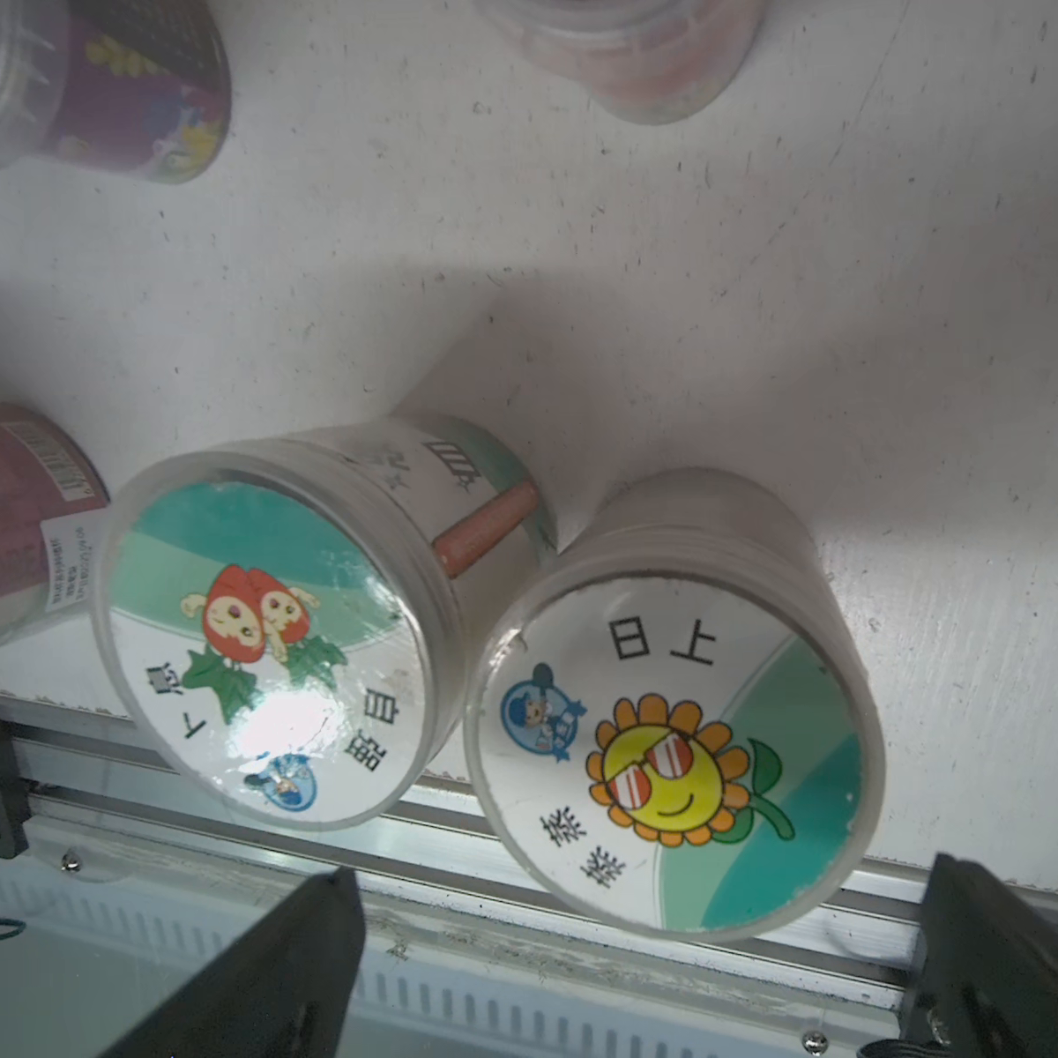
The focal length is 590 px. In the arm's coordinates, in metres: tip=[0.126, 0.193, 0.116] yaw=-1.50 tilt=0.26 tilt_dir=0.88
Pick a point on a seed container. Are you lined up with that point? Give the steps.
Seed container: pixel (674, 723)
Going straight down, the gripper lands at: (623, 840)
Offset right in the image ≈ 0.009 m
Offset up in the image ≈ 0.022 m
Image right, in the arm's axes = (cos(yaw), sin(yaw)) = (cos(-1.50), sin(-1.50)) = (0.071, -0.997)
Image up, in the arm's axes = (-sin(yaw), cos(yaw)) = (0.997, 0.071)
Move = offset right · image right + offset up · image up = 0.009 · (0.071, -0.997) + 0.022 · (0.997, 0.071) = (0.023, -0.007) m
Target = tip + move = (0.126, 0.193) + (0.023, -0.007) = (0.149, 0.186) m
Distance to move = √(0.023² + (-0.007)²) = 0.024 m
Lined up (within 0.02 m)? 0.024 ≥ 0.02, so no
